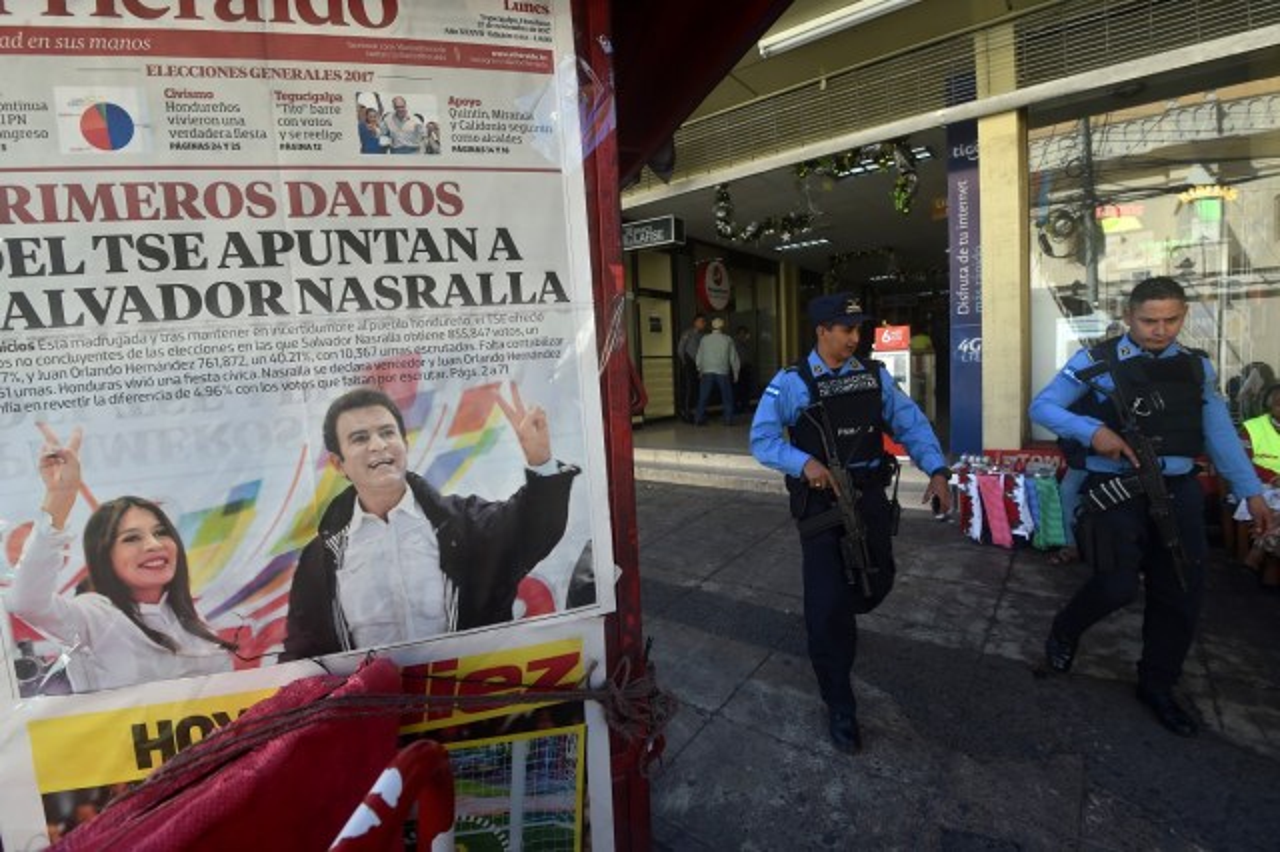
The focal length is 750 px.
Estimate depth: the assault rifle at (1145, 469).
Answer: 2.94 m.
Please determine how far apart the dark trousers at (839, 595) and the assault rifle at (1145, 469) are.
Answer: 1.28 m.
From this vantage point, how far off is the dark trousers at (839, 595)?
Answer: 2.97 m.
Please report the distance between the lens and the police officer in blue uniform at (1131, 523).
Answer: 2.99 m.
how far away is the spot at (155, 315) from the police officer in blue uniform at (1131, 523)
Answer: 3.34 m.
What's the spatial distance between the spot at (169, 125) and the spot at (229, 531)?
Answer: 0.87 m.
Looking at this photo, what's the depth of the spot at (215, 11)?
Answer: 1.59 m.
